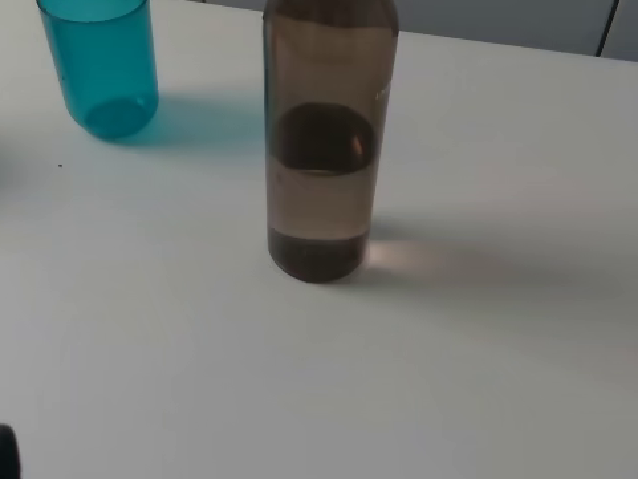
Q1. How far off is the surface at column 348, row 7 from whoever took this picture (inches)? Return JSON.
A1. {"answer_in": 14.0}

Q2. In the actual world, the surface at column 183, row 429 is how far from the surface at column 11, row 177 (inches)? Return JSON.
A2. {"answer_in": 9.0}

Q3. Which sits further from the lens, the surface at column 44, row 366 or the surface at column 11, row 177? Return JSON.
A3. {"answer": "surface at column 11, row 177"}

